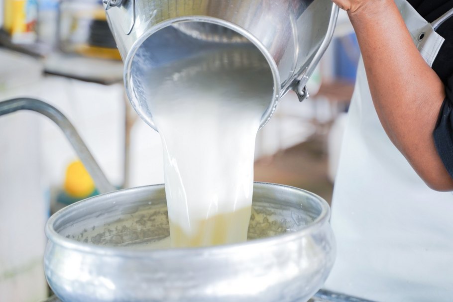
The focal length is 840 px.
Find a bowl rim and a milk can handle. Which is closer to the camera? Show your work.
Bowl rim: pixel (180, 251), depth ≈ 95.3 cm
Milk can handle: pixel (316, 58), depth ≈ 120.5 cm
Compare the depths: 95.3 < 120.5
Closer to the camera: bowl rim
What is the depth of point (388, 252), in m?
1.562
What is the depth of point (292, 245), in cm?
100.5
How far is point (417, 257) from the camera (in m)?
1.530
